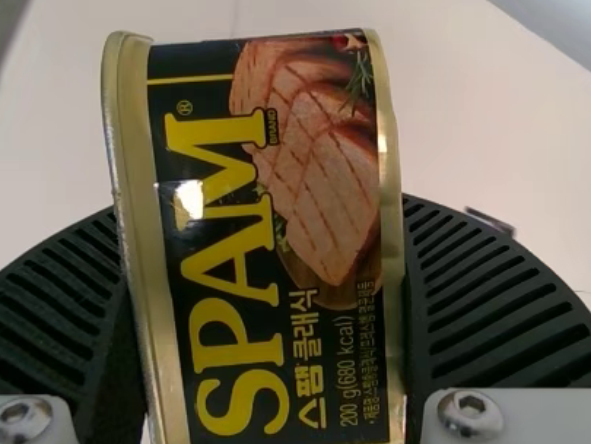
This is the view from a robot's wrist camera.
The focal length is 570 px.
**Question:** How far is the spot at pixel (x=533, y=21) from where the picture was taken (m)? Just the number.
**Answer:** 0.595

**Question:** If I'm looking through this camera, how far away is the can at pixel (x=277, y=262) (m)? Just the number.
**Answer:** 0.096

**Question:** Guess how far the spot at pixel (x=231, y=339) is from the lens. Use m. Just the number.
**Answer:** 0.098

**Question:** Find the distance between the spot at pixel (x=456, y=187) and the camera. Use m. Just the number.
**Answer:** 0.484

